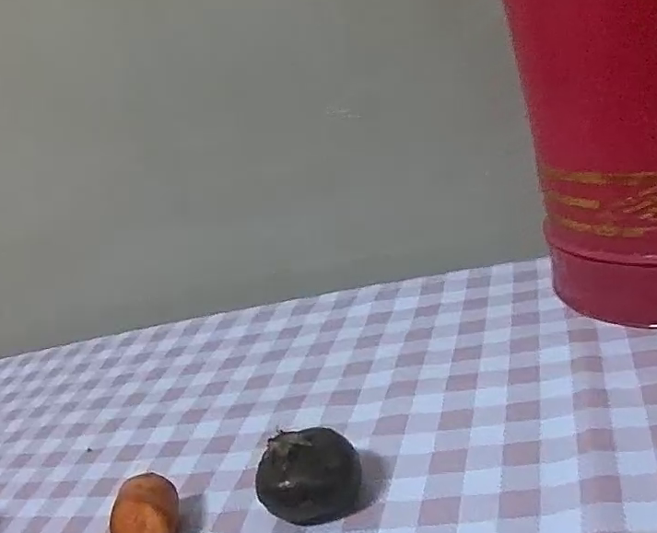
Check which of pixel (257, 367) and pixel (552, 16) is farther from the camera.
The farther one is pixel (257, 367).

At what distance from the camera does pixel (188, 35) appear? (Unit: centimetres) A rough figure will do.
Pixel (188, 35) sits about 48 cm away.

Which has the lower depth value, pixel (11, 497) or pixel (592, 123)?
Pixel (592, 123), I think.

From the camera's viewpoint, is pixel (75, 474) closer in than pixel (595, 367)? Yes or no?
No

